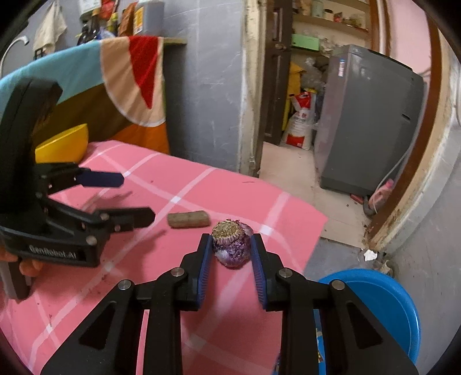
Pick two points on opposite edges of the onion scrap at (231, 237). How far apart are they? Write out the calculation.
Real span ≈ 3.6 cm
Endpoints: (227, 268), (234, 220)
Span in the image = √((234 - 227)² + (268 - 220)²) = 49 px
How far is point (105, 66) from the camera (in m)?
0.250
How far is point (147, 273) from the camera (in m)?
0.124
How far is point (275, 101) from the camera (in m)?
1.170
